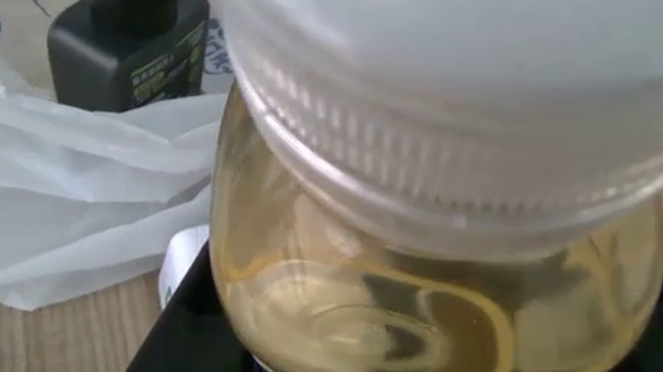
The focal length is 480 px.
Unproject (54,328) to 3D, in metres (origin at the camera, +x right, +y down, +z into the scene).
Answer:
(-0.115, 0.060, 0.204)

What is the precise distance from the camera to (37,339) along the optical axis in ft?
0.657

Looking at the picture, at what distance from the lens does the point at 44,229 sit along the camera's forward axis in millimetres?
219

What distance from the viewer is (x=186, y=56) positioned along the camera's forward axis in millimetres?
231

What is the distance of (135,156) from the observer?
0.194 m

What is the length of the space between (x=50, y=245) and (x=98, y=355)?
54 millimetres

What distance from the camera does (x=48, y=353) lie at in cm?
19.9

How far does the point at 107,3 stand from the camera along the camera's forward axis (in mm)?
199

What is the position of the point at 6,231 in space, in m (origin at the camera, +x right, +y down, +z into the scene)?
(-0.140, 0.020, 0.214)

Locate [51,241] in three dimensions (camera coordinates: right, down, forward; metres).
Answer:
(-0.124, 0.025, 0.220)

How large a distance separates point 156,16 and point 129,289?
0.398 ft

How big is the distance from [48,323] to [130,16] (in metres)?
0.132

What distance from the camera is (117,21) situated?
20.4 cm

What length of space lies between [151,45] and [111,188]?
63mm

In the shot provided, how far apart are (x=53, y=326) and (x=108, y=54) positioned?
11.5 cm

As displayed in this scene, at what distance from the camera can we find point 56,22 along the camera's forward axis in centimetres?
20.7

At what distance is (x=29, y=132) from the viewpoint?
18.5 cm

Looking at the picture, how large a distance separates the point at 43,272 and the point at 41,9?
0.151m
